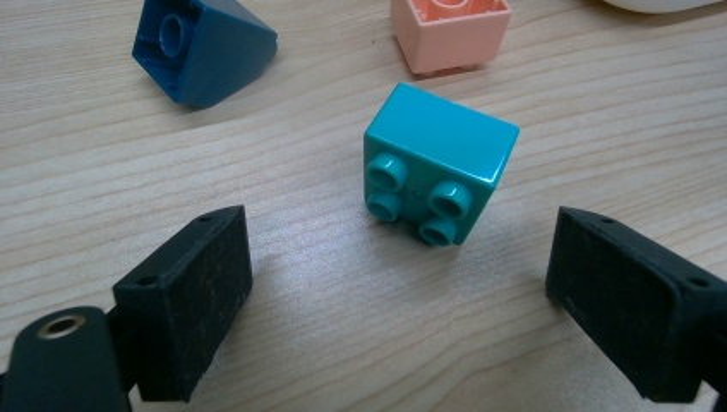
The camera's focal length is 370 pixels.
Please verify whether the lens is less than 200 millimeters from the spot at pixel (294, 194). Write 1 for yes and 0 for no. -> 1
From the camera, how far is the spot at pixel (23, 217) in mm? No need to be exact. Use a full sentence. -> Relative to the camera, the spot at pixel (23, 217) sits at a depth of 112 millimeters.
Is the distance from the camera to the spot at pixel (127, 93) smaller than the distance from the camera to the spot at pixel (558, 321)? Write 1 for yes and 0 for no. -> 0
What is the depth value of the spot at pixel (18, 184) in mm? No need to be exact. Use a full sentence. -> The distance from the camera to the spot at pixel (18, 184) is 117 millimeters.
